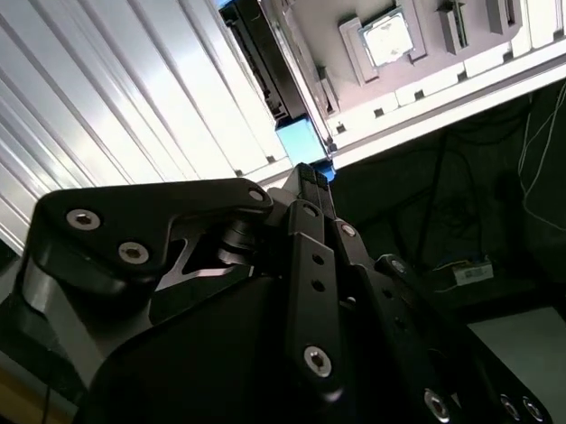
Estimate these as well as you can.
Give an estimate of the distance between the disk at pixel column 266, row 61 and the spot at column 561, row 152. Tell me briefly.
Around 1.44 m, point to point.
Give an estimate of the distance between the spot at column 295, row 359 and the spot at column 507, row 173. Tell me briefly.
Around 1.47 m, point to point.
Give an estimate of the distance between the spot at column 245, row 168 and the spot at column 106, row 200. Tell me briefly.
Around 0.31 m, point to point.
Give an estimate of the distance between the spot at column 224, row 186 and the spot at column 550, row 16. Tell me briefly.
Around 0.34 m, point to point.
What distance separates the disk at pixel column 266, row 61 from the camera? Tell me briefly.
Around 0.18 m.
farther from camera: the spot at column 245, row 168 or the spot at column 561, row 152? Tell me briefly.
Farther: the spot at column 561, row 152
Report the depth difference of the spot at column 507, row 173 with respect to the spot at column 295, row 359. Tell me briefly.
1.22 m farther.
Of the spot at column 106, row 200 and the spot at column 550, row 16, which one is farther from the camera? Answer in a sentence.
I'd go with the spot at column 550, row 16.
